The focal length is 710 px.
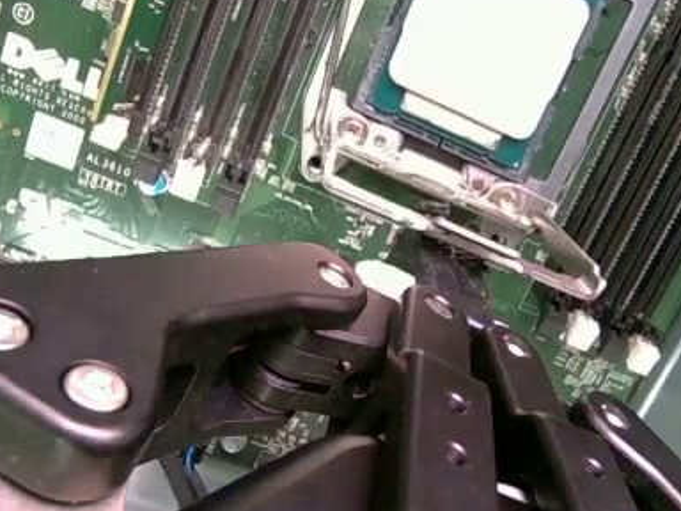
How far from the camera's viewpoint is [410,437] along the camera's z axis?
0.080 metres

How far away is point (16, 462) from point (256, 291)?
0.134ft

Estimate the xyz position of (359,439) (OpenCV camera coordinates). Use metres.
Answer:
(0.002, 0.023, 0.088)

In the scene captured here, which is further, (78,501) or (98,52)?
(98,52)

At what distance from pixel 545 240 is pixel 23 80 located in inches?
5.78

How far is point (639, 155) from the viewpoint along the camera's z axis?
196 mm

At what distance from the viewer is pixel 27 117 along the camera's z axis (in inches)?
7.55

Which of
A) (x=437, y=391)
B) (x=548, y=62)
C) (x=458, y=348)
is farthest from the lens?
(x=548, y=62)

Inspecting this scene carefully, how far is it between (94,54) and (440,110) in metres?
0.091

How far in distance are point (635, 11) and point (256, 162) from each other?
0.109 meters

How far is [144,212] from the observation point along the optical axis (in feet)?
0.651

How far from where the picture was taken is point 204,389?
10.2cm

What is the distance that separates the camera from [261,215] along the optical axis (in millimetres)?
200

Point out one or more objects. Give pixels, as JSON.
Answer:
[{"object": "silvery locking lever", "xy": [538, 265]}]

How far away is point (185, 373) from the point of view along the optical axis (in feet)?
0.321

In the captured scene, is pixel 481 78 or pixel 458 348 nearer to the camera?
pixel 458 348

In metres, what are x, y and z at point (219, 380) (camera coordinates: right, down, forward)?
(-0.019, 0.019, 0.108)

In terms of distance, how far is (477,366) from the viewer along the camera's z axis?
0.121 metres
